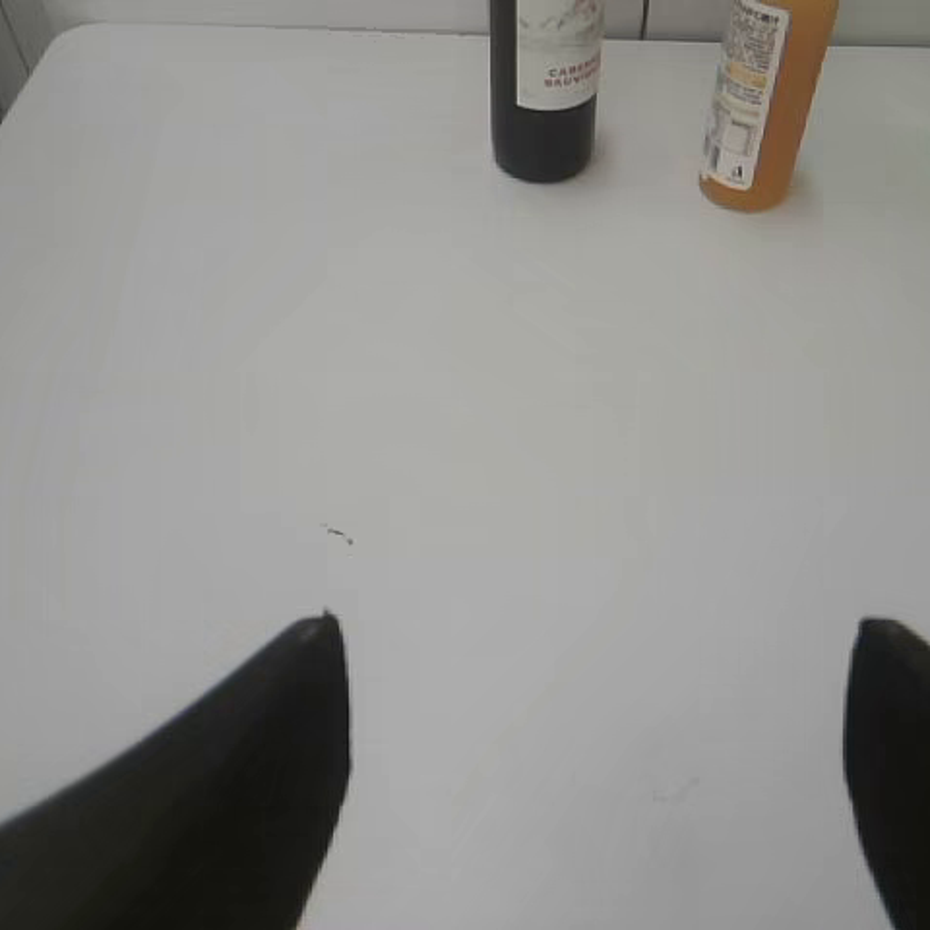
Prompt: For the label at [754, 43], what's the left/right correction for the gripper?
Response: Right 7.8 cm

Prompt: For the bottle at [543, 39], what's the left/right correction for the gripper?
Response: Left 2.3 cm

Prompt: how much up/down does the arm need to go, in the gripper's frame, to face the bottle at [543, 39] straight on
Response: Up 9.1 cm

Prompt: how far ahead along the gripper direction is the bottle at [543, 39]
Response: 40.5 cm

